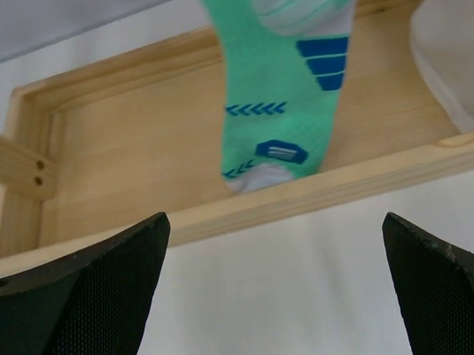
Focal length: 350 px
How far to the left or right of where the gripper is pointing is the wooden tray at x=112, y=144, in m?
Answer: Left: 0.205 metres
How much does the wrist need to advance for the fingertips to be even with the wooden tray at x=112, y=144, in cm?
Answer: 21.8 centimetres
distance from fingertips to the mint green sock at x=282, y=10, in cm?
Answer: 11.6 centimetres
